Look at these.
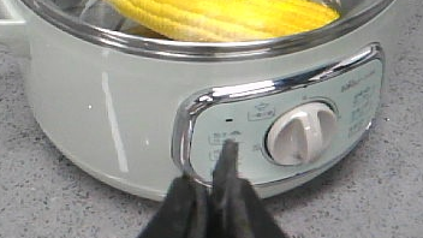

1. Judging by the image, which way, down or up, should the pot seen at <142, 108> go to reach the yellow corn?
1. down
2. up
2. up
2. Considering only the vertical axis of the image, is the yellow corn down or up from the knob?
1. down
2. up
2. up
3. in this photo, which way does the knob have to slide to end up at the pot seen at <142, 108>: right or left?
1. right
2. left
2. left
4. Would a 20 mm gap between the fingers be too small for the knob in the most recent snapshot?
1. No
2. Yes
2. Yes
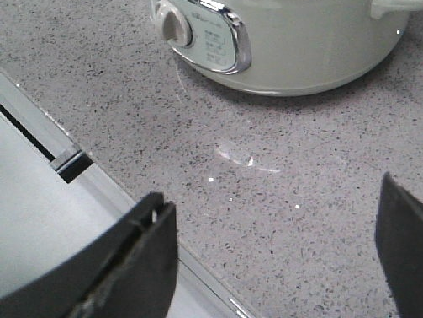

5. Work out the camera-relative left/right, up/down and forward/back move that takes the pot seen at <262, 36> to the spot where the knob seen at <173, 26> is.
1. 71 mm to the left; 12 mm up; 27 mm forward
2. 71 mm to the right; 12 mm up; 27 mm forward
1. 71 mm to the left; 12 mm up; 27 mm forward
